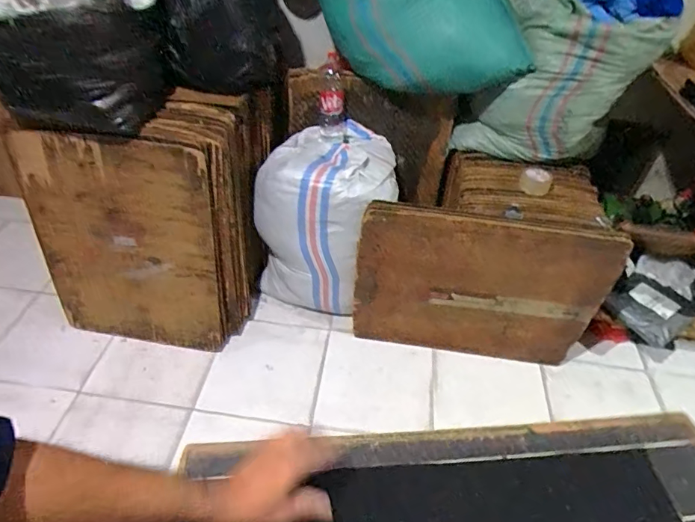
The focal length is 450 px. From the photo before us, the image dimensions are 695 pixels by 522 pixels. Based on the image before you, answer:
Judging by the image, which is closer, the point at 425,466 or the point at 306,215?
the point at 425,466

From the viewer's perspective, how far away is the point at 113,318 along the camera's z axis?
5.510 ft

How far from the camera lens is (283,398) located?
153.1cm

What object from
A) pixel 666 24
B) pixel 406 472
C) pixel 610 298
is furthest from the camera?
pixel 610 298

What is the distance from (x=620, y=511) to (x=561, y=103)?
1.229 m

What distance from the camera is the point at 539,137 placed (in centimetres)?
154.2

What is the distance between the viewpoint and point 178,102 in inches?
54.38

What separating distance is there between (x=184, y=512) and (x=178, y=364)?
1.275 metres

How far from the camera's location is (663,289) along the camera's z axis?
1.729 m

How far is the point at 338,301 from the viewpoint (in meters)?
1.746

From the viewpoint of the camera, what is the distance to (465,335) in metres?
1.704

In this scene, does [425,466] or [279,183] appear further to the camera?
[279,183]

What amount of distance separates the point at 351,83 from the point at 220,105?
46.8 centimetres

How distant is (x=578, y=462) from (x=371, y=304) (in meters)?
1.055

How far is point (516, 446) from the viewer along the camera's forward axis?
68.5 cm

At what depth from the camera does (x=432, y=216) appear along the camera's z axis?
1.362 metres

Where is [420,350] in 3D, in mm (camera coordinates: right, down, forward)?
(286, 351, 1780)

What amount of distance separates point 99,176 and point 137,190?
0.126 m

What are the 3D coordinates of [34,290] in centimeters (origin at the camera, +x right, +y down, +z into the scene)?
(-127.9, 12.0, 184.9)

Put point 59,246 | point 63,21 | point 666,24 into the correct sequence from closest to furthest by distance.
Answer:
point 63,21, point 666,24, point 59,246

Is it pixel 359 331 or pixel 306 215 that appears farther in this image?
pixel 359 331

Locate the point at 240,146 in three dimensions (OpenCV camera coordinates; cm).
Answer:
(-37.4, -40.0, 158.1)

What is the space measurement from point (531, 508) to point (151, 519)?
49.5 centimetres
